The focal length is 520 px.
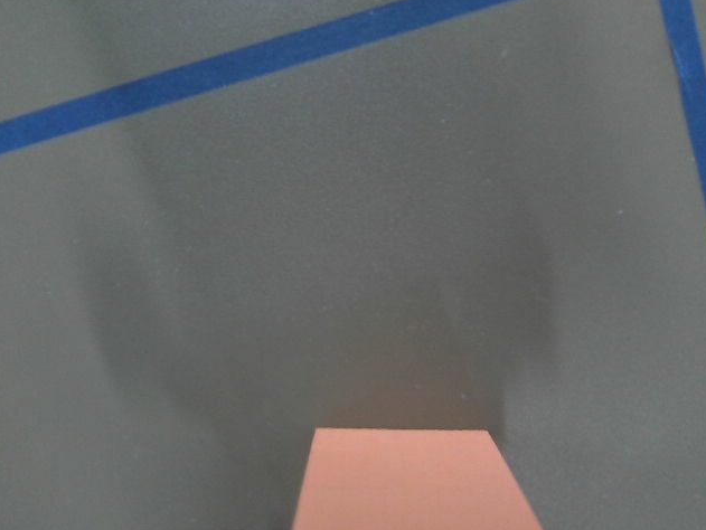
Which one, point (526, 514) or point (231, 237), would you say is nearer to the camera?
point (526, 514)

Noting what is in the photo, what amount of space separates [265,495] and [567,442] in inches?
4.37

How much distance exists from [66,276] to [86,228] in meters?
0.019

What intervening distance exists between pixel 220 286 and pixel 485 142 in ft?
0.338

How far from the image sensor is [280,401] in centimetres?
18.5

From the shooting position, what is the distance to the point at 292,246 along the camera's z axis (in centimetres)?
17.8

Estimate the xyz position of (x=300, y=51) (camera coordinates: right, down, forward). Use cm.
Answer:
(-1.7, -7.1, 17.1)

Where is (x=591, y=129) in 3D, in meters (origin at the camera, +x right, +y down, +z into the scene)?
(0.080, -0.046, 0.172)

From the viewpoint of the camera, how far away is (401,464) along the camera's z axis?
0.161m

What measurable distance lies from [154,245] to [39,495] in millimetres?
104

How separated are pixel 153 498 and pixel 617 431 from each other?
169mm

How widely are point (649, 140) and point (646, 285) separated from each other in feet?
0.163

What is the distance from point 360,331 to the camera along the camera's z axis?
0.181 meters

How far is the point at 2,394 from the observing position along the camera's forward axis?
0.185 metres

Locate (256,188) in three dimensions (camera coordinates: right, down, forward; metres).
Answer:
(-0.033, -0.026, 0.176)

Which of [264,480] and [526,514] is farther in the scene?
[264,480]

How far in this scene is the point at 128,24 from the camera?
0.559 feet

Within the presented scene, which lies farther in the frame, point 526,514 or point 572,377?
point 572,377

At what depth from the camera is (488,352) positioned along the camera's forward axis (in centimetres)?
18.2

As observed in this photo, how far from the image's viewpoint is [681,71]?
0.170 metres

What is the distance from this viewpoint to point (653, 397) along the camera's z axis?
0.183 metres
